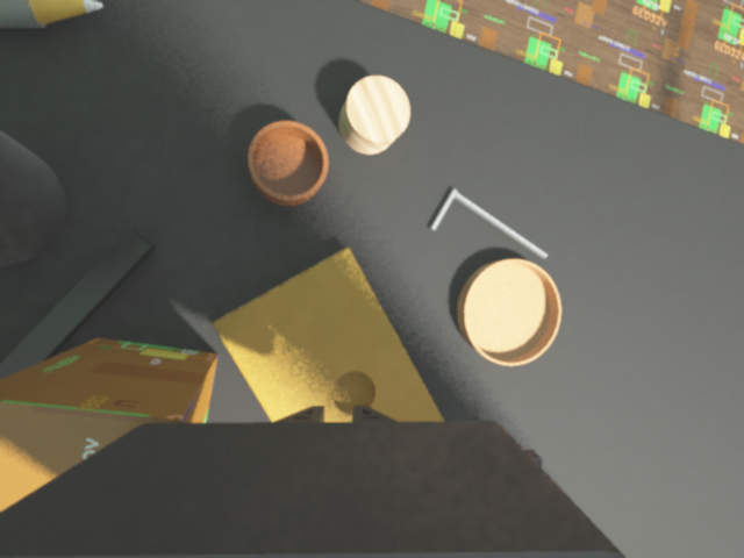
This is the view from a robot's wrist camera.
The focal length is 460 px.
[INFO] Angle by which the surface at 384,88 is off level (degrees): 0°
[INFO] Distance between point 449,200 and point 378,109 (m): 0.054 m
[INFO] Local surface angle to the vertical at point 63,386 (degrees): 0°
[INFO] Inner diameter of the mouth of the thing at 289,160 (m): 0.028 m
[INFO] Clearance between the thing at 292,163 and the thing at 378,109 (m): 0.013 m
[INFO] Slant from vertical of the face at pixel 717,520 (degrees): 90°
